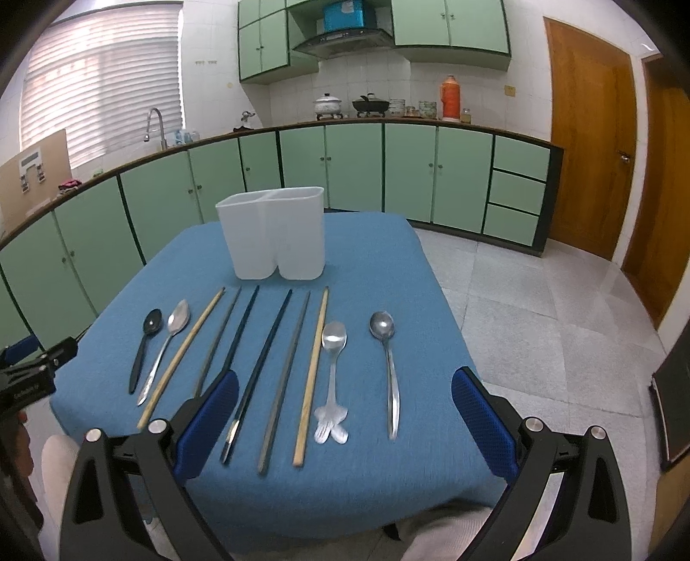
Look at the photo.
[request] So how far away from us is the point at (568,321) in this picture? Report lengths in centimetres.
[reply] 96.1 centimetres
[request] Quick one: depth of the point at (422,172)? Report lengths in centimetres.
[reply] 156.8 centimetres
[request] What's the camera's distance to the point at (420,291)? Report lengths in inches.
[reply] 13.6 inches
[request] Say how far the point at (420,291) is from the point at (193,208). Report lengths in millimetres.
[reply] 1630 millimetres
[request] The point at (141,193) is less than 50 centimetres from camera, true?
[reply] Nope
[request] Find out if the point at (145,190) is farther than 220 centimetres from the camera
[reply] Nope
